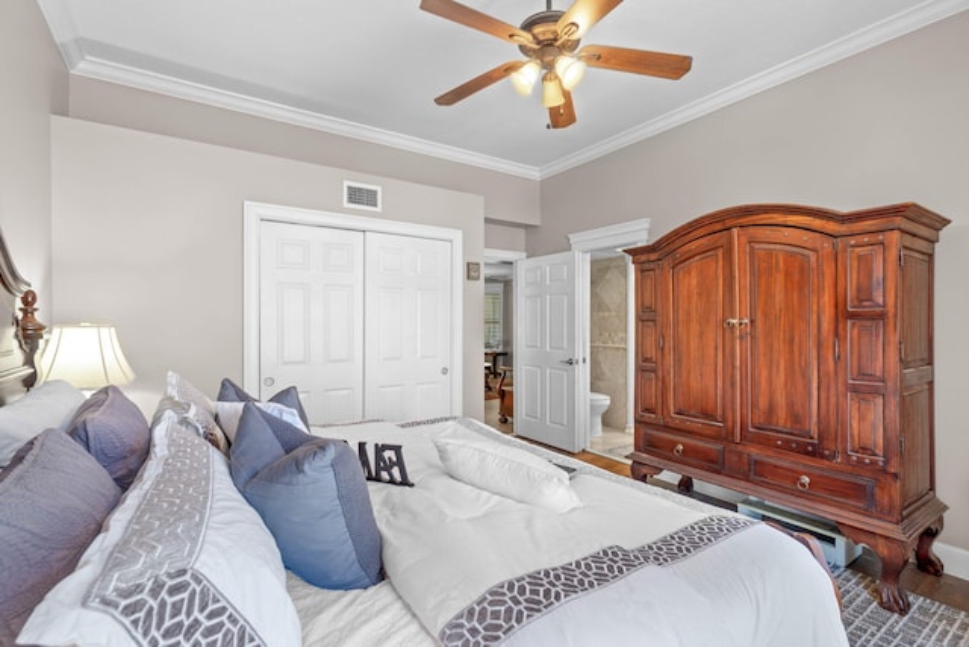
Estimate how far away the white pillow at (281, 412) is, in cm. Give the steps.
Edges: (217, 422), (304, 422)
True size ≈ 29.7 cm
Size in pixels = 304 − 217 = 87 px
Focal length ≈ 470 px
Depth = focal length × true size ÷ size in pixels = 470 × 29.7 ÷ 87 = 160.4 cm
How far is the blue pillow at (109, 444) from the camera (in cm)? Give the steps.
Edges: (84, 400), (144, 463)
True size ≈ 19.5 cm
Size in pixels = √((144 − 84)² + (463 − 400)²) = 87 px
Depth = focal length × true size ÷ size in pixels = 470 × 19.5 ÷ 87 = 105.3 cm
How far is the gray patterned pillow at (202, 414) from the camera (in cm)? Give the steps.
Edges: (166, 379), (227, 443)
True size ≈ 28.3 cm
Size in pixels = √((227 − 166)² + (443 − 379)²) = 88 px
Depth = focal length × true size ÷ size in pixels = 470 × 28.3 ÷ 88 = 151.1 cm
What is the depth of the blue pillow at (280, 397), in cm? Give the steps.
Edges: (220, 383), (305, 409)
True size ≈ 36.6 cm
Size in pixels = √((305 − 220)² + (409 − 383)²) = 89 px
Depth = focal length × true size ÷ size in pixels = 470 × 36.6 ÷ 89 = 193.3 cm
